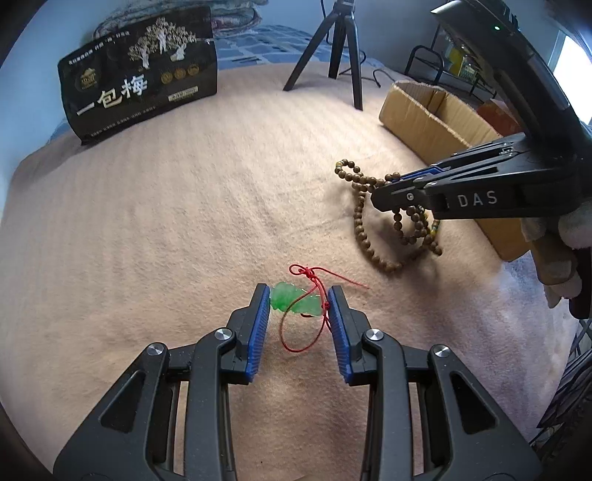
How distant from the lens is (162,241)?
15.4 cm

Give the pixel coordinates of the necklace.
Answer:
(360, 225)

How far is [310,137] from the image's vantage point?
23.8 centimetres

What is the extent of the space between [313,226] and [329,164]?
0.250ft

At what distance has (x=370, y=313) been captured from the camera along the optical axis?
0.141 metres

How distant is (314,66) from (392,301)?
48.6cm

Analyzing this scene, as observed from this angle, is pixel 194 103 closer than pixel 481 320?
No

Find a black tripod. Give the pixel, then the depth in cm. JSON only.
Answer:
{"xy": [340, 48], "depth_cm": 29.6}

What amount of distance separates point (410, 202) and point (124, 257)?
21.6 cm

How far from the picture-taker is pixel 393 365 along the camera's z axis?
0.197 feet

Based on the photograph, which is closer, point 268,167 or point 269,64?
point 268,167

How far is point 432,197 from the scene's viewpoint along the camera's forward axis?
0.100m

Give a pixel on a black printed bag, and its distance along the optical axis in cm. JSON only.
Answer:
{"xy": [140, 88], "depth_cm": 20.8}

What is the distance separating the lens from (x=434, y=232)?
160 millimetres

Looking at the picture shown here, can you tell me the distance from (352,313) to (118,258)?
0.569 ft

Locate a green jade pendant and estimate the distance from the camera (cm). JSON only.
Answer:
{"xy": [292, 300], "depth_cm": 11.9}

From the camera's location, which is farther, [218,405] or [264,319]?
[264,319]

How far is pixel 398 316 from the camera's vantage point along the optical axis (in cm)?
14.1

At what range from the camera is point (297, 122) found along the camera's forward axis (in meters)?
0.254

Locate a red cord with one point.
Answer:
[309,273]

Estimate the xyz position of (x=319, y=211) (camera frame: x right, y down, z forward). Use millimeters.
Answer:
(18, -18, 182)

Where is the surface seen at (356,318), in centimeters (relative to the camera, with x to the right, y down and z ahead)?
(2.5, 3.7, 9.1)
